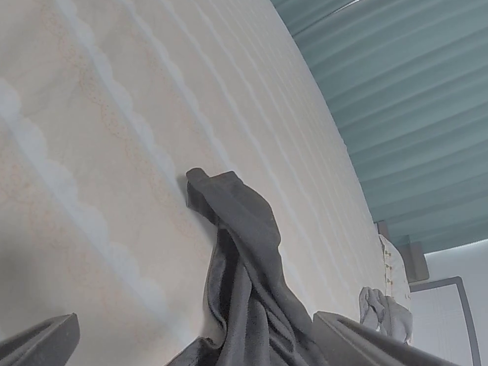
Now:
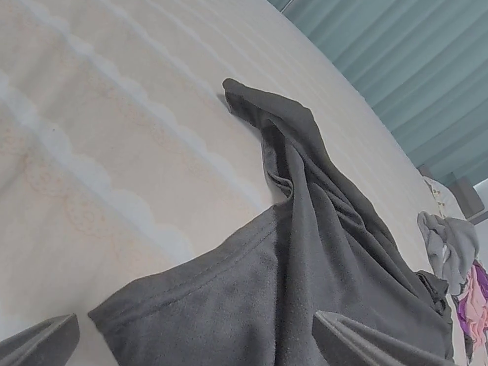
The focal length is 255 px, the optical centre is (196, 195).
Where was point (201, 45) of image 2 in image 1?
[183, 91]
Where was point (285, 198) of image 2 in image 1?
[216, 330]
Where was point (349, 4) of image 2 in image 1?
[363, 48]
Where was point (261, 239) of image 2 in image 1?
out of view
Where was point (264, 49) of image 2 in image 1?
[261, 94]
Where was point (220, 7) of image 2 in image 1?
[227, 28]
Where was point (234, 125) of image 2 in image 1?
[187, 226]
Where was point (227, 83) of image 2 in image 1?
[192, 172]
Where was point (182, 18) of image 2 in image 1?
[172, 46]
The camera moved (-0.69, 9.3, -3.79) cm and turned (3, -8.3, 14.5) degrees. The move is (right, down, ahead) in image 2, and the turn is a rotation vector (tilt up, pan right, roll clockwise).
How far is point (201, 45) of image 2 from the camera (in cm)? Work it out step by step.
Match in image 1: (183, 91)
Lens distortion: too large to triangulate
Estimated depth ≈ 27.6 cm
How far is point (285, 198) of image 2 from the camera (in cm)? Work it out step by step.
Match in image 1: (216, 330)
Lens distortion: too large to triangulate
Estimated depth ≈ 20.7 cm
